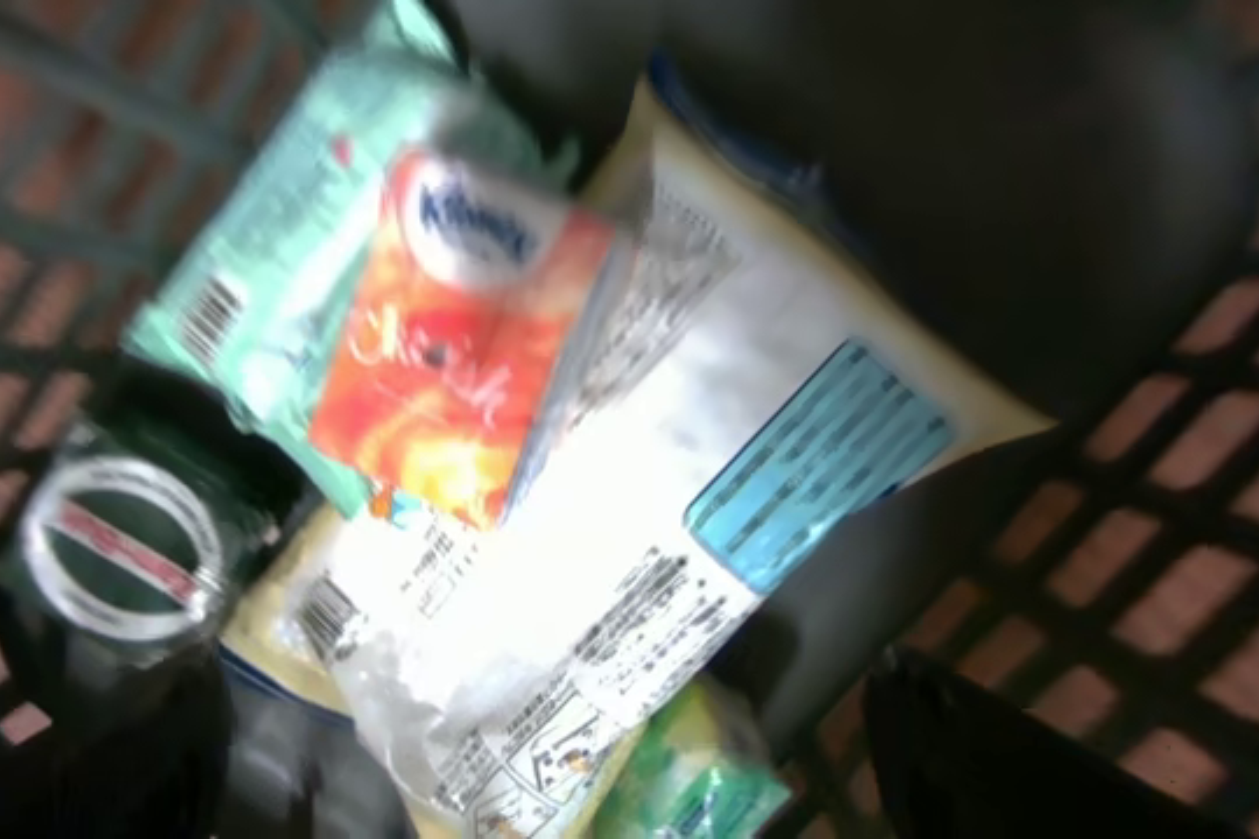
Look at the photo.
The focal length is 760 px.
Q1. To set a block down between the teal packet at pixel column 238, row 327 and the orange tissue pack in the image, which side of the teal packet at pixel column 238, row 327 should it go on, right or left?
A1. Right.

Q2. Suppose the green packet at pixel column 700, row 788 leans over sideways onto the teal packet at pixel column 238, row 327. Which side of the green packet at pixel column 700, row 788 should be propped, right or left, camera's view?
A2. Left.

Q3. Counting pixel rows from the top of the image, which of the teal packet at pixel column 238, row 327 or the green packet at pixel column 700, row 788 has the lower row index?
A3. The teal packet.

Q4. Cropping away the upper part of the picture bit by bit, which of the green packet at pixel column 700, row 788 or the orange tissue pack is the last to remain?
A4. The green packet.

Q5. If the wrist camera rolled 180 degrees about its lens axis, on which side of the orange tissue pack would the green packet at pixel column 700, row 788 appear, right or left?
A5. Left.

